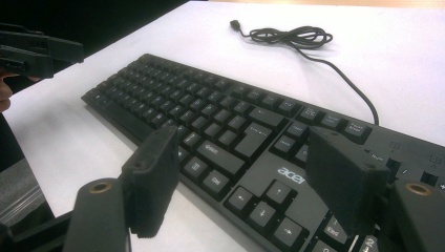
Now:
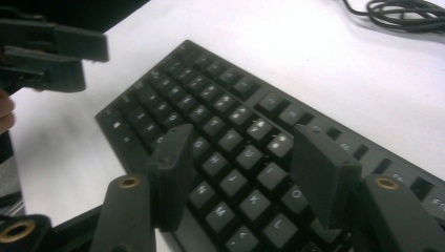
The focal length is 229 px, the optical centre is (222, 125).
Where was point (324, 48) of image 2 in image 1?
[228, 54]
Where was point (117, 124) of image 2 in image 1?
[98, 96]
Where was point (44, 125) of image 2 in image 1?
[38, 111]
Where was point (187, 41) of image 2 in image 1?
[146, 54]
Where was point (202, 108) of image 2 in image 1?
[153, 80]
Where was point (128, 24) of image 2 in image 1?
[105, 52]
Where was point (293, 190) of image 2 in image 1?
[196, 101]
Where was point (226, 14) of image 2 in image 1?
[174, 42]
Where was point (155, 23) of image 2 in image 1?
[126, 50]
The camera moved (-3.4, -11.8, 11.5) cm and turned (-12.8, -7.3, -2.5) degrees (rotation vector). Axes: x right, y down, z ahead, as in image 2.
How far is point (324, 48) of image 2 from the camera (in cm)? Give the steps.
Match in image 1: (228, 54)
Lens distortion: small
Corrected for the turn = (228, 54) rotated by (12.8, 7.3, 2.5) degrees = (264, -8)
Disparity in x = 264 − 324 = -60 px
Pixels from centre = 264 − 222 = 42 px
Depth = (focal length × move right − pixels from centre × move ahead) / disparity = (229 × (-3.4) − 42 × 11.5) / (-60) = (-778.6 − 483) / (-60) = -1261.6 / (-60) = 21.0 cm
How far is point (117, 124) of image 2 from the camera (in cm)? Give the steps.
Match in image 1: (98, 96)
Lens distortion: small
Corrected for the turn = (98, 96) rotated by (12.8, 7.3, 2.5) degrees = (130, 40)
Disparity in y = 40 − 124 = -84 px
Pixels from centre = 40 − 125 = -85 px
Depth = (focal length × move down − pixels from centre × move ahead) / disparity = (229 × (-11.8) − (-85) × 11.5) / (-84) = (-2702.2 − (-977.5)) / (-84) = -1724.7 / (-84) = 20.5 cm
